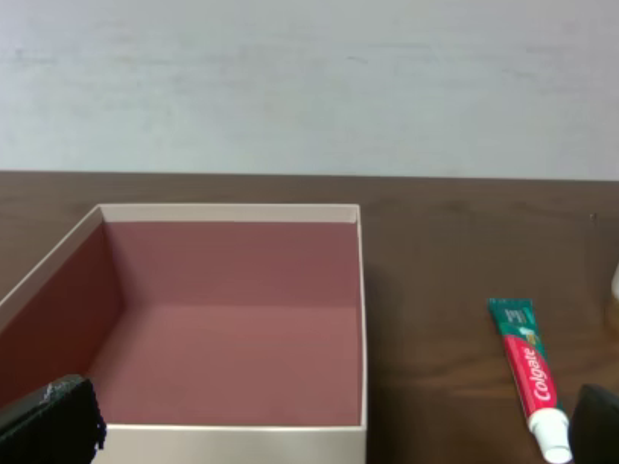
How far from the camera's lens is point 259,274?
1.243 ft

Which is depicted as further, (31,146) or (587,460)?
(31,146)

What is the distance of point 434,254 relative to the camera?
45.8 cm

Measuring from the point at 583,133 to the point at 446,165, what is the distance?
15.5cm

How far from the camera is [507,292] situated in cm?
40.2

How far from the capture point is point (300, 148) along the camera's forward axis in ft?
1.97

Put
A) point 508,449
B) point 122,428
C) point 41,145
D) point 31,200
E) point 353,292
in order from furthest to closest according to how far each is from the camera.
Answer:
1. point 41,145
2. point 31,200
3. point 353,292
4. point 508,449
5. point 122,428

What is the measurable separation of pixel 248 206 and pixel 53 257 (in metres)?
0.13

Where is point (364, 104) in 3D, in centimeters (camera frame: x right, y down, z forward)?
(6.3, -14.5, 56.3)

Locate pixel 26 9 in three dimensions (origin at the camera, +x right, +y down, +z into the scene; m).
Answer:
(-0.312, -0.245, 0.556)

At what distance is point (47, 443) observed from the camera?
0.08 meters

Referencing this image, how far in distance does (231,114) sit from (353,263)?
0.31 meters

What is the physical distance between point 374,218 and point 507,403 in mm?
256

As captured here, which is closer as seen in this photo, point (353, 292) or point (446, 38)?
point (353, 292)

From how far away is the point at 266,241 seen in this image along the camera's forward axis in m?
0.36

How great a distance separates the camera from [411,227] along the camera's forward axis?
19.78 inches

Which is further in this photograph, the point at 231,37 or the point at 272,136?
the point at 272,136

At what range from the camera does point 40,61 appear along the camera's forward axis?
58.5 centimetres

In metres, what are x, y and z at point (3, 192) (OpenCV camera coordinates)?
(-0.366, -0.047, 0.602)

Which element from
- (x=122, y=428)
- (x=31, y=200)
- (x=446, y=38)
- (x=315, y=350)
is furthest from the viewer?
(x=31, y=200)

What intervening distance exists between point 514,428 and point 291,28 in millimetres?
437

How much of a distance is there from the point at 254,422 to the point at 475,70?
16.80 inches

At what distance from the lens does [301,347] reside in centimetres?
35.3
